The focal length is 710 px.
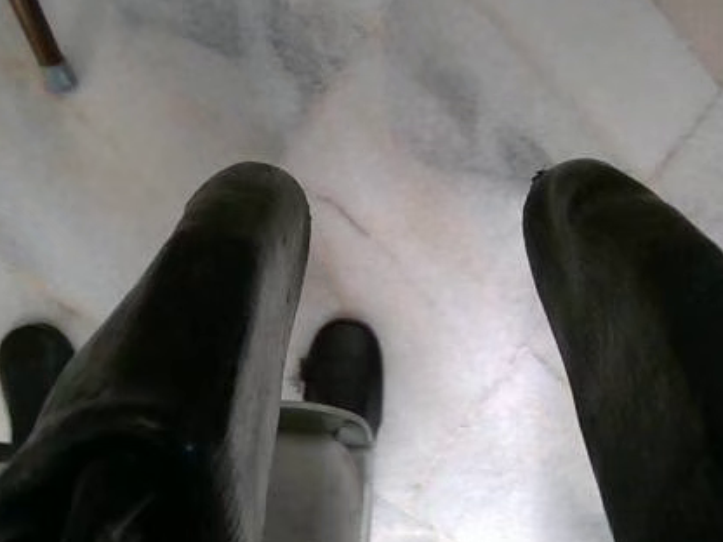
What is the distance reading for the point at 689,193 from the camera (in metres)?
0.638

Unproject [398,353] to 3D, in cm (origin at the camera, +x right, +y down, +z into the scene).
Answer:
(3.4, 7.6, 64.0)

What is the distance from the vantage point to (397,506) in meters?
0.643

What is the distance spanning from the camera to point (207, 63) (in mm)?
641

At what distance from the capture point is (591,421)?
91 mm

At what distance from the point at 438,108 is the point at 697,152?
24.8cm

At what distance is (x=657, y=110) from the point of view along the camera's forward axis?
636 millimetres

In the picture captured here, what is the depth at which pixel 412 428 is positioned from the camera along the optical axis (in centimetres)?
64.1

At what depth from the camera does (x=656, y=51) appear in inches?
25.02

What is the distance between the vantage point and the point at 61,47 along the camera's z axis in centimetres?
64.3

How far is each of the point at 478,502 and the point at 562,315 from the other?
0.595 metres

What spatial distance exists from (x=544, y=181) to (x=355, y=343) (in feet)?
1.683

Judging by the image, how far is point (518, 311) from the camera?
638mm

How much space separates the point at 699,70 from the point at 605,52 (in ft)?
0.301

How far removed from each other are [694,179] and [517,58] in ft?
0.665

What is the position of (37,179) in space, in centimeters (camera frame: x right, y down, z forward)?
(-29.2, -8.2, 64.5)

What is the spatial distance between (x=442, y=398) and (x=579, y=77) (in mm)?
323

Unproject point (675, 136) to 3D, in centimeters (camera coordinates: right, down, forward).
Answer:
(29.4, -12.6, 63.6)
